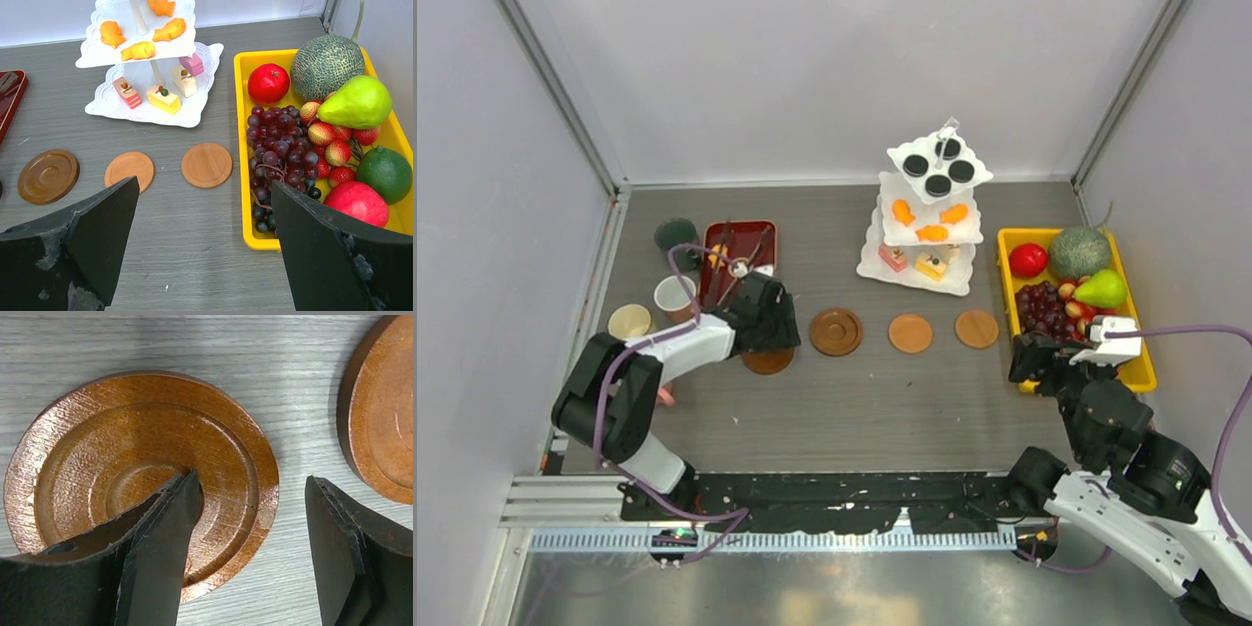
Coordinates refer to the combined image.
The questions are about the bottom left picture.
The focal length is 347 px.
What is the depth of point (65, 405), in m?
0.123
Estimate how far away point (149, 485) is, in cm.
14.3
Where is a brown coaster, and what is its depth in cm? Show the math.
Location: (109, 467)
Edge pixels: (22, 438), (274, 517)
Apparent size = √((274 - 22)² + (517 - 438)²) = 264 px
Real size ≈ 10.5 cm
Depth = focal length × real size / apparent size = 347 × 10.5 / 264 = 13.8 cm
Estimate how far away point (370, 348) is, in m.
0.151
